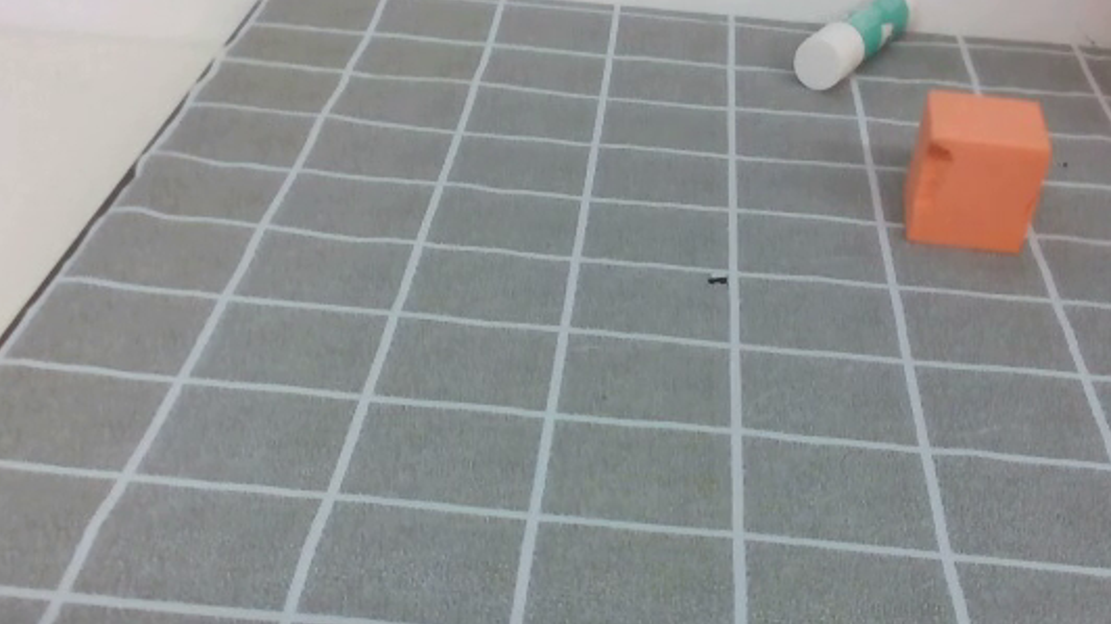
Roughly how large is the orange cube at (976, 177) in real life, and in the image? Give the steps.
Physical size ≈ 4.9 cm
Edges: (968, 246), (987, 97)
Apparent size = sqrt((987 - 968)^2 + (246 - 97)^2) = 150 px
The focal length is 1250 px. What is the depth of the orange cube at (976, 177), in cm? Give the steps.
Depth = focal length * physical size / apparent size = 1250 * 4.9 / 150 = 40.8 cm
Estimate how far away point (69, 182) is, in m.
0.466
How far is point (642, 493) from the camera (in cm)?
31.7
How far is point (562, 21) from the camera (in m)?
0.550
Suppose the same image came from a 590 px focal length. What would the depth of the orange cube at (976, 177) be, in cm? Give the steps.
Depth = focal length * physical size / apparent size = 590 * 4.9 / 150 = 19.3 cm
